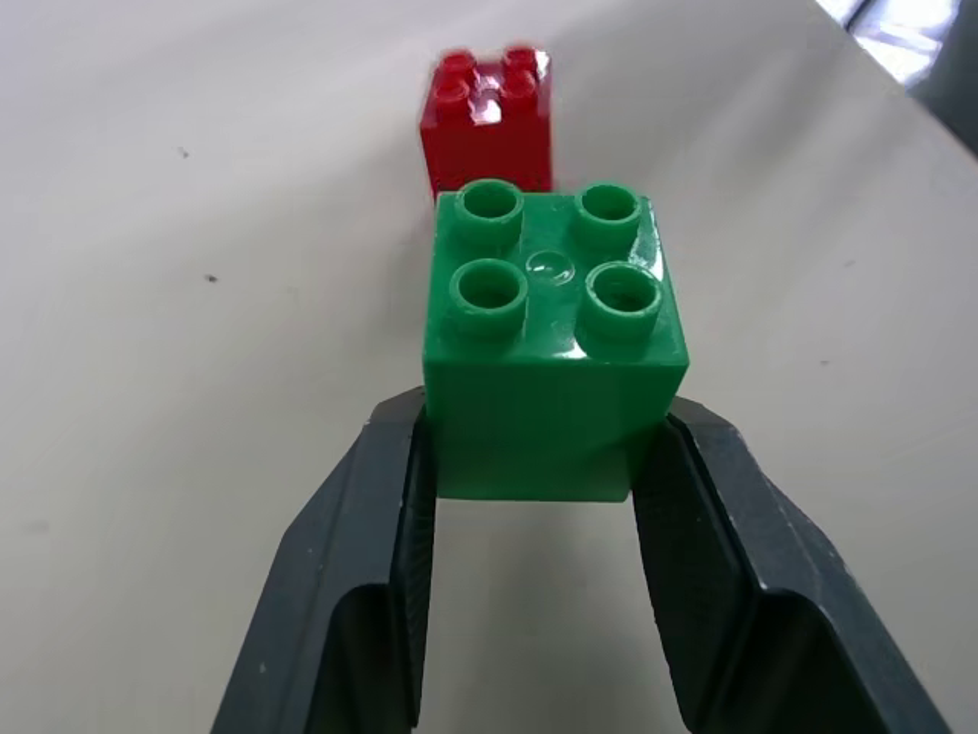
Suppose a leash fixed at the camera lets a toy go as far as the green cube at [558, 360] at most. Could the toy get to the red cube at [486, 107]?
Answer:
no
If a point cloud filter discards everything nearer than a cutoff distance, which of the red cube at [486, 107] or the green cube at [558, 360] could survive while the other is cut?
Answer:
the red cube
